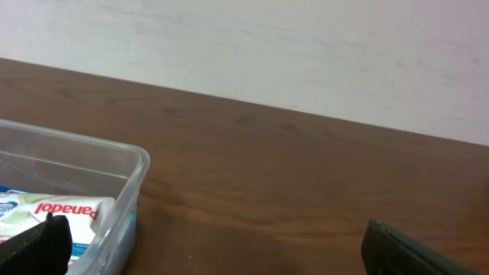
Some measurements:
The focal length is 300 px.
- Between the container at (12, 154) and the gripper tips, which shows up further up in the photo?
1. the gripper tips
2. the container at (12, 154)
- 2
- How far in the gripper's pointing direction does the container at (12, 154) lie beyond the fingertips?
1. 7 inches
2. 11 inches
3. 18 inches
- 1
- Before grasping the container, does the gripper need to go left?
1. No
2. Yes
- 2
